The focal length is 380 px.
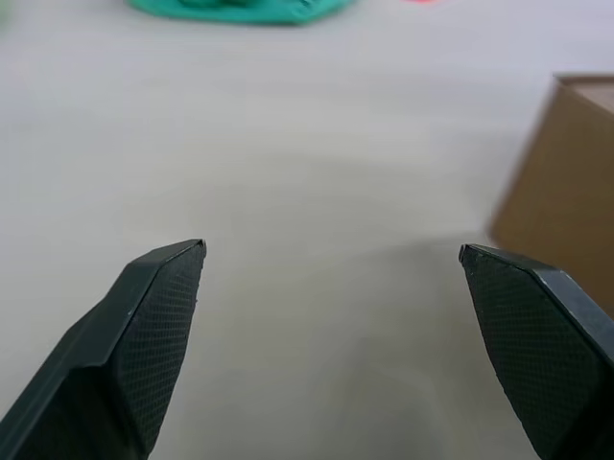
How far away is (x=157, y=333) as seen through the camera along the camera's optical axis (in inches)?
2.74

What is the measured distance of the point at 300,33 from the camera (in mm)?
306

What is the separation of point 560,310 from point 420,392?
3.8 centimetres

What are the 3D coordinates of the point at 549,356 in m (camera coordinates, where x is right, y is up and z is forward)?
(0.042, -0.022, 0.065)

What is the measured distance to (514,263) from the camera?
7.9cm

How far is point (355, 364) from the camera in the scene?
9.7cm

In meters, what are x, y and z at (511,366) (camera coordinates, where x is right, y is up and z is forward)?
(0.041, -0.027, 0.074)

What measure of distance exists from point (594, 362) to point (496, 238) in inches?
3.68

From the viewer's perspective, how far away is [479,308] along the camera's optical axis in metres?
0.089

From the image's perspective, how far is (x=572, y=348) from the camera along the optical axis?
0.061 metres

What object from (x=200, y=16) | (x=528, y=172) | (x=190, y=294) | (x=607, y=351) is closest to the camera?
(x=607, y=351)

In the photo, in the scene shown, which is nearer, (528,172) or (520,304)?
(520,304)

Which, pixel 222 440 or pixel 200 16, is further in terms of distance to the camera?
pixel 200 16

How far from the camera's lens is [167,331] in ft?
0.238

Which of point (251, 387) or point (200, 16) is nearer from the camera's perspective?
point (251, 387)

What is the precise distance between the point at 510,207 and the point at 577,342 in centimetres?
8.9

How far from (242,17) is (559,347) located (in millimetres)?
339

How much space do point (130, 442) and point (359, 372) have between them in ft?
0.177

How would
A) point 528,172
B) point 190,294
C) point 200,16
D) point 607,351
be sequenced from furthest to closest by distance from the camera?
point 200,16
point 528,172
point 190,294
point 607,351

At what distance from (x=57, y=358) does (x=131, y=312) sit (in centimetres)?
1.2

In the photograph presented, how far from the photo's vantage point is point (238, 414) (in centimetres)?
8.0

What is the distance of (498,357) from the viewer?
79 mm

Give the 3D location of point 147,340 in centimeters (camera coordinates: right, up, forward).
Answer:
(-2.8, -1.9, 6.6)
